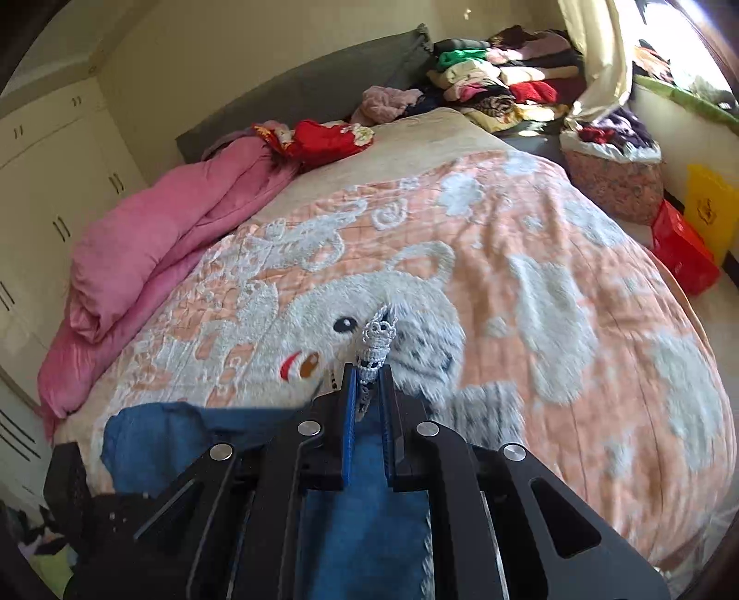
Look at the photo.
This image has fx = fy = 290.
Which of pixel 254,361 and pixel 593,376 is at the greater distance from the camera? pixel 254,361
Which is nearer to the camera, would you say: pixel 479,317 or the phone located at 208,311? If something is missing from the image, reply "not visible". not visible
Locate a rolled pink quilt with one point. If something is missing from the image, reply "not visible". 153,259
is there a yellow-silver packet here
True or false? false
